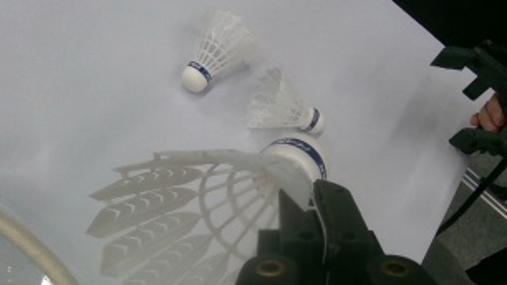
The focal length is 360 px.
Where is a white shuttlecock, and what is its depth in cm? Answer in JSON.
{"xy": [224, 48], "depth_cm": 34.8}
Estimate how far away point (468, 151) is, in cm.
34.7
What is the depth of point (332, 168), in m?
0.390
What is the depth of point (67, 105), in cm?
31.1
